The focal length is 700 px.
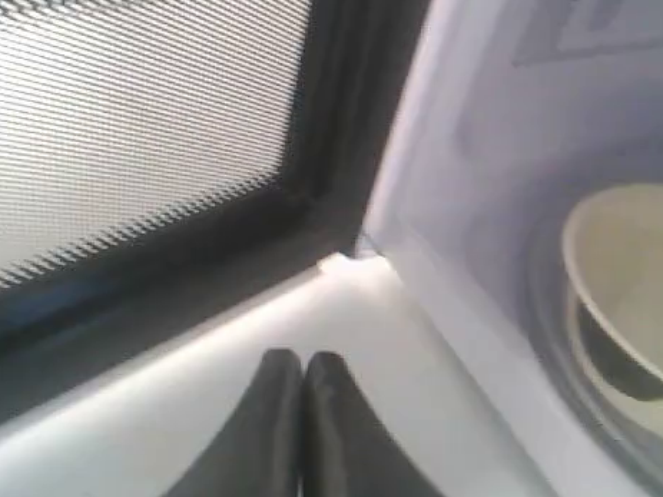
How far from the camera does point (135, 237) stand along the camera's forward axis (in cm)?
31.9

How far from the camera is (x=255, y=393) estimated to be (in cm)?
10.0

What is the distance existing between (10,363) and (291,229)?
148 millimetres

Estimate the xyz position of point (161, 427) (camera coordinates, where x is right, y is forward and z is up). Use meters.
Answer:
(-0.075, 0.310, -0.078)

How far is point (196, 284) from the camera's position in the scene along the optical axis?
341 millimetres

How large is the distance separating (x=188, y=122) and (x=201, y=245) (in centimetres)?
7.0

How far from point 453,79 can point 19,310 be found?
20.7 cm

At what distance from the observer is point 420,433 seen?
33.1 cm

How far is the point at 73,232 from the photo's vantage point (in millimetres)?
297

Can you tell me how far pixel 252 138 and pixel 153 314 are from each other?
0.095 metres

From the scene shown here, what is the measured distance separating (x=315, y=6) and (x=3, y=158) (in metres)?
0.142

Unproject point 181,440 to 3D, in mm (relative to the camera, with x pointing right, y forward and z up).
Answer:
(-65, 308, -83)

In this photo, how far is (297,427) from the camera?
9.3 cm

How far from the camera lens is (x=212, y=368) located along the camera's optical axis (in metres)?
0.339

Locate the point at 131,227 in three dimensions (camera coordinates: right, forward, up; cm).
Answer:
(-9.0, 31.5, 1.0)

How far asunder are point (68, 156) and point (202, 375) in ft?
0.402

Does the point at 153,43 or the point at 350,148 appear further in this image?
the point at 350,148

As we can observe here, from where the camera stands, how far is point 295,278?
1.291 ft

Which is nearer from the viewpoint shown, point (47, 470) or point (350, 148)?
point (47, 470)

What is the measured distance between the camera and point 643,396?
9.77 inches

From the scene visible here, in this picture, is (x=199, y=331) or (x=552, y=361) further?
(x=199, y=331)
